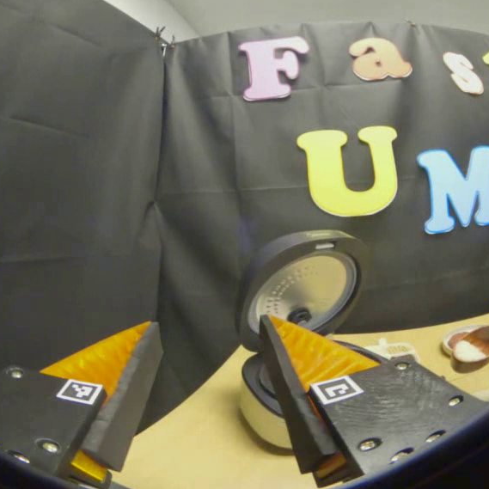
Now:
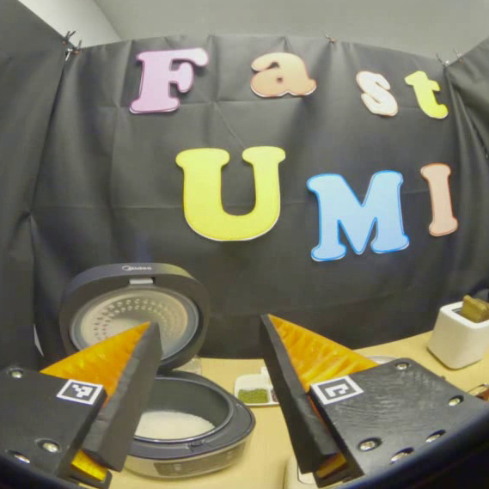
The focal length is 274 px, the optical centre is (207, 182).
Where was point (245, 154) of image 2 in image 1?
[360, 134]
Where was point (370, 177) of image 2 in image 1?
[470, 152]
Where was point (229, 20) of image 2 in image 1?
[300, 5]
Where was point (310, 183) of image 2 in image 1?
[420, 159]
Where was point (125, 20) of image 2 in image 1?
[200, 17]
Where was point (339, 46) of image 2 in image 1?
[420, 29]
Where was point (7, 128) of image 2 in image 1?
[123, 121]
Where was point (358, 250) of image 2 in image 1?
[464, 222]
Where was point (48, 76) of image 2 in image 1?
[152, 70]
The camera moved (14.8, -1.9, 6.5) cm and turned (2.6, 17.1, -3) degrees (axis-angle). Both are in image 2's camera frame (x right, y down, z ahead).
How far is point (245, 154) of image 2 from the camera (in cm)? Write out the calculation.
In image 1: (360, 134)
Lens distortion: too large to triangulate
Estimated depth ~ 86.9 cm
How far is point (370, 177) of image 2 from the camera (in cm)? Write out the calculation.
In image 1: (470, 152)
Lens distortion: too large to triangulate
Estimated depth ~ 83.2 cm
